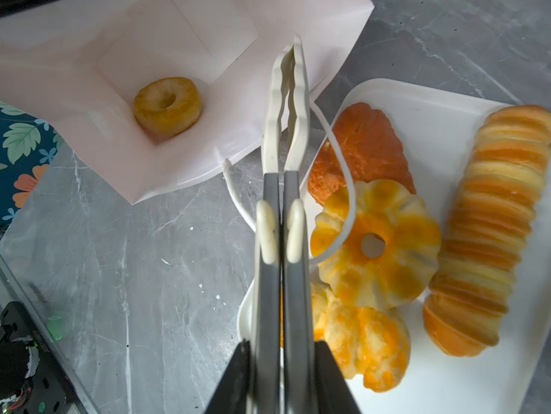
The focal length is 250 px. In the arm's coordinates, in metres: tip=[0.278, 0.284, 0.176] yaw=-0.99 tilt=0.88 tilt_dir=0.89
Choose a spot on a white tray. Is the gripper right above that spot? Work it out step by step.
White tray: at (455, 400)
Spot straight below the gripper: (277, 354)
Gap right in the picture ≈ 0.085 m
Gap up in the picture ≈ -0.047 m
Picture right, in the arm's axes = (cos(yaw), sin(yaw)) = (cos(-0.99), sin(-0.99)) = (0.549, -0.836)
Picture up, in the arm's axes = (-sin(yaw), cos(yaw)) = (0.836, 0.549)
Move = gap right * picture right + gap up * picture up = 0.085 * (0.549, -0.836) + (-0.047) * (0.836, 0.549) = (0.007, -0.097) m
Target = tip + move = (0.278, 0.284) + (0.007, -0.097) = (0.285, 0.187) m
Length of the move = sqrt(0.007^2 + (-0.097)^2) = 0.097 m
Lined up (within 0.02 m)? 0.097 >= 0.02, so no
